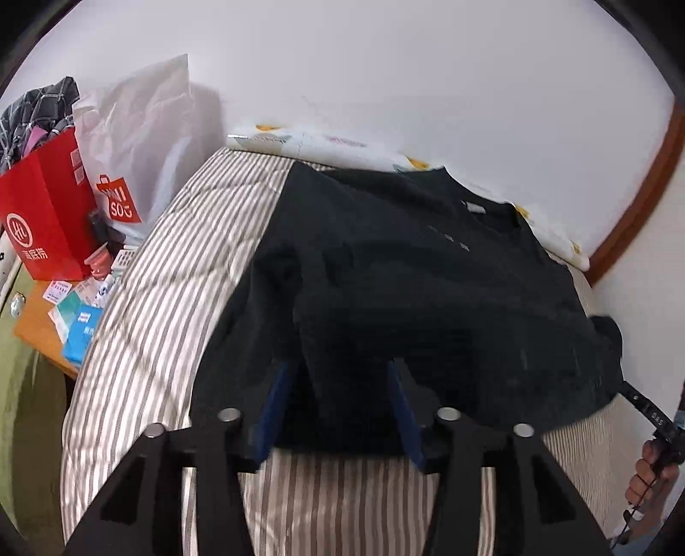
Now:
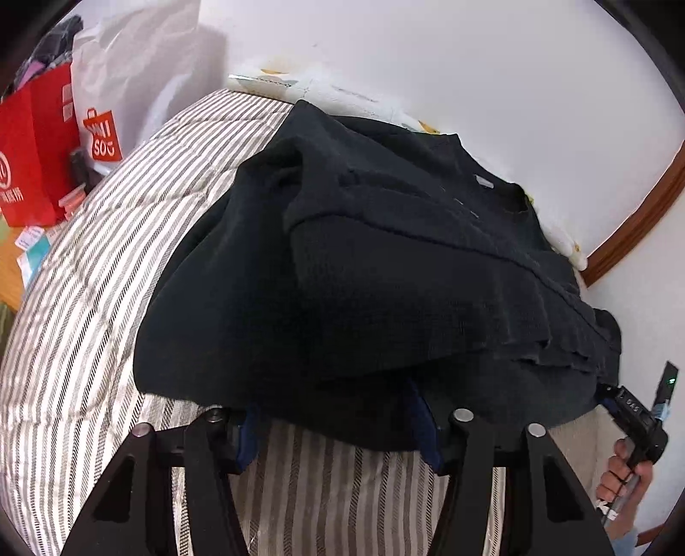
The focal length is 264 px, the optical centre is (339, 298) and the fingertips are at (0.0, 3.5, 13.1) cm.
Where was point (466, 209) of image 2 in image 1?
[458, 246]
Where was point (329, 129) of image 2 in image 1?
[325, 193]
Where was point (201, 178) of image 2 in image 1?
[221, 253]
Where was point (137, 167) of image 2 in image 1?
[163, 245]
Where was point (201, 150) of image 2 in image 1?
[216, 223]
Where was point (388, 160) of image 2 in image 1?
[382, 215]
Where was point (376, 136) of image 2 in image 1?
[370, 187]
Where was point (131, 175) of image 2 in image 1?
[159, 252]
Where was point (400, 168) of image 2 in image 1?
[393, 219]
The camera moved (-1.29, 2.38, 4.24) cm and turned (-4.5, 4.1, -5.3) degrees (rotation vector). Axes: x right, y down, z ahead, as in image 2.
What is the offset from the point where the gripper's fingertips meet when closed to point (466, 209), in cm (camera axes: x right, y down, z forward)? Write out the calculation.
Same point in image 1: (458, 246)
Lens distortion: too large to triangulate
Estimated depth ≈ 25.5 cm
Right of the camera ≈ 13.9 cm
Down from the camera ≈ -9.7 cm
From the fingertips = (right, down, depth) - fingertips = (13.9, -9.7, 25.5) - (0.0, 3.5, 13.1) = (13.9, -13.2, 12.4) cm
If I closed now, would that point be between the fingertips? no
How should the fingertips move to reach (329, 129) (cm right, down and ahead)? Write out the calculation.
Same point in image 1: (325, 193)
Lens distortion: too large to triangulate
Estimated depth ≈ 21.8 cm
Right of the camera ≈ -1.0 cm
Down from the camera ≈ -16.3 cm
From the fingertips = (right, down, depth) - fingertips = (-1.0, -16.3, 21.8) - (0.0, 3.5, 13.1) = (-1.0, -19.8, 8.7) cm
If I closed now, would that point be between the fingertips? no
